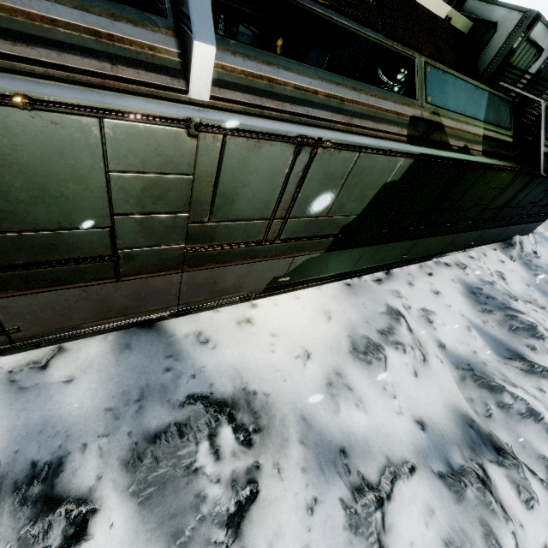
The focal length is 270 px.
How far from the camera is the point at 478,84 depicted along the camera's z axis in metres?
5.09

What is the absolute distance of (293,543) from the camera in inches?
111

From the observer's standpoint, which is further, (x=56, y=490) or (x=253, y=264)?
(x=253, y=264)

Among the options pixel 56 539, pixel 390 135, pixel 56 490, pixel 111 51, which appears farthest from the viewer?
pixel 390 135

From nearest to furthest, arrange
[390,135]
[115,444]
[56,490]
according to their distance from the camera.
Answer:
[56,490] → [115,444] → [390,135]

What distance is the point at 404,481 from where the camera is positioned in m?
3.58

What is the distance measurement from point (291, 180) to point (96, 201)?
1.96 metres

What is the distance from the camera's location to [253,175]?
9.39ft

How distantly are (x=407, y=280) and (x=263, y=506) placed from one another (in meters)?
5.76

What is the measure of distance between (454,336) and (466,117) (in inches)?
177

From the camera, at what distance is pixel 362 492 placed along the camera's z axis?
129 inches

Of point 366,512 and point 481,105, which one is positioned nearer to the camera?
point 366,512

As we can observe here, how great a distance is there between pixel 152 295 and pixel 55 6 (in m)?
2.70

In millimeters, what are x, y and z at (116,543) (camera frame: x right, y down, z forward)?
(-1384, 2359, 2400)

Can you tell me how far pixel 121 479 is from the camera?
2.69 metres

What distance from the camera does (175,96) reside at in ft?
7.47

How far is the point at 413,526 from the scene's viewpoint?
10.9 feet

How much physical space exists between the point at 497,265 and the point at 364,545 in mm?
9933

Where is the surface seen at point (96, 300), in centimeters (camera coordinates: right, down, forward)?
(-206, 31, 318)

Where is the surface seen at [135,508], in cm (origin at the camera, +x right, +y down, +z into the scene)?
(-128, 217, 254)

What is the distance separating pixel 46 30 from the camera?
6.00 feet

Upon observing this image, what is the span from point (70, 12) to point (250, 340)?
391 cm
